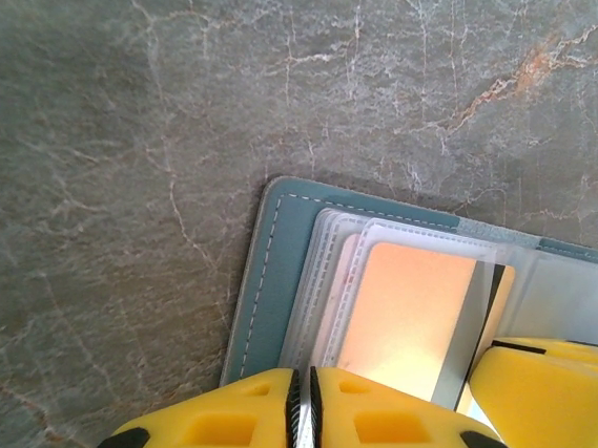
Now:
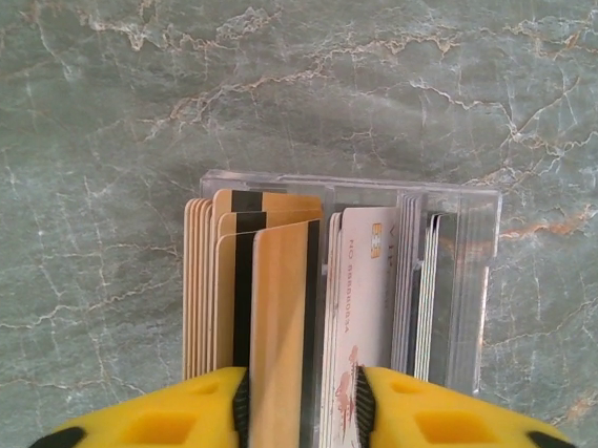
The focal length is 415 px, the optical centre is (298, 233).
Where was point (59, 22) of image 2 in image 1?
out of view
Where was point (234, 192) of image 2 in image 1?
moved
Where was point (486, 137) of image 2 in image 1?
out of view
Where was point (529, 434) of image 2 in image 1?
on the gripper
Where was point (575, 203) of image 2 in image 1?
out of view
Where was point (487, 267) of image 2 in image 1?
out of view
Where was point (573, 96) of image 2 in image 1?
out of view
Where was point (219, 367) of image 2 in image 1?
on the gripper
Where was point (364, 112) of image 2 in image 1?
out of view
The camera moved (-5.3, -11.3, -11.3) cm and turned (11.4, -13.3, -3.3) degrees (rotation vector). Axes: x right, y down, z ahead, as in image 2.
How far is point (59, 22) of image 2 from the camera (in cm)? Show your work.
Match in image 1: out of view, so can't triangulate
Depth by eye ≈ 14.0 cm
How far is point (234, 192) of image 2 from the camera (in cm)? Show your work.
Match in image 1: it moved, so can't triangulate
Depth by eye ≈ 9.4 cm
